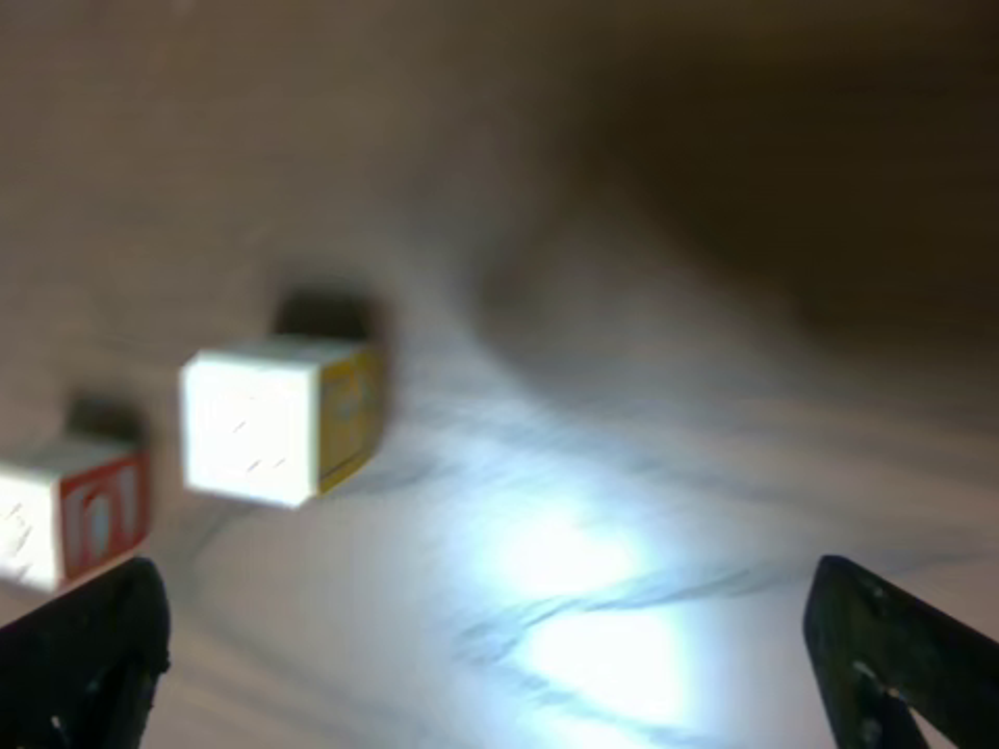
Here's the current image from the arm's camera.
**How much farther forward along the approach axis is the block at <55, 500> than the fingertips? Write numbers in words.**
seven centimetres

**Which way should the end effector shift to line up with the block at <55, 500>, left or right?**
left

